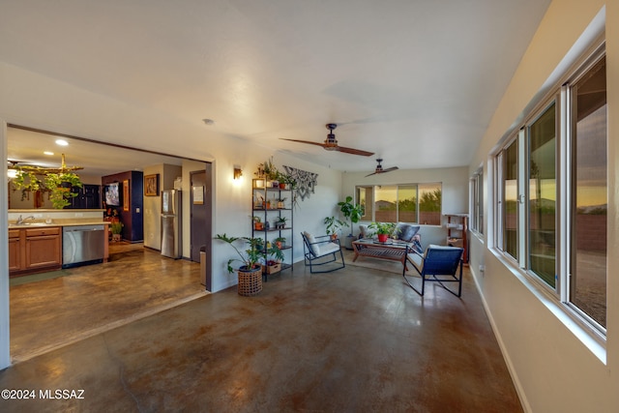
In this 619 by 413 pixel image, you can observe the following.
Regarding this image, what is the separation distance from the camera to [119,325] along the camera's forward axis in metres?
2.64

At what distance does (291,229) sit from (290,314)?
2514 millimetres

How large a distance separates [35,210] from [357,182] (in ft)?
25.5

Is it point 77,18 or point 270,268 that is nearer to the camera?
point 77,18

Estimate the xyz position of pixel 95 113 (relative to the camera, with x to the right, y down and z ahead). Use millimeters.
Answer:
(-2148, -931, 2381)

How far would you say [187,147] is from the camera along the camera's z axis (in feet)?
10.6

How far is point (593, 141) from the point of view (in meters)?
1.12

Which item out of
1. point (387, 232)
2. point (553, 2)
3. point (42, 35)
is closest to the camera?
point (553, 2)

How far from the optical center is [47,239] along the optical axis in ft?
14.8

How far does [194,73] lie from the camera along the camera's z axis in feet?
6.49

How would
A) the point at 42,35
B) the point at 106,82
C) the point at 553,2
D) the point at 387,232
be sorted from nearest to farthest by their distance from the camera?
1. the point at 553,2
2. the point at 42,35
3. the point at 106,82
4. the point at 387,232

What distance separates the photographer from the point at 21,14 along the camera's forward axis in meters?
1.39

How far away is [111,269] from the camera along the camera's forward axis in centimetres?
478

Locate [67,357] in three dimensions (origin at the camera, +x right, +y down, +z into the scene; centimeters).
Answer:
(-214, 133, 210)

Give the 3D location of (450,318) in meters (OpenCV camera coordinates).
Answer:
(1.69, 1.35, 2.86)

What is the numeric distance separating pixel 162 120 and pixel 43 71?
1022mm

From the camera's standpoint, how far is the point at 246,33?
152 centimetres

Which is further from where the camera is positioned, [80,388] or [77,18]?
[80,388]

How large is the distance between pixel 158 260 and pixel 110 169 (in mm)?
3940

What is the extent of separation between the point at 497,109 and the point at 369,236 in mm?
4313

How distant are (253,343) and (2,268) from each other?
215 cm

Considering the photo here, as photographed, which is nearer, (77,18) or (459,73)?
(77,18)

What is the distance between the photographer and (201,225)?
16.8ft
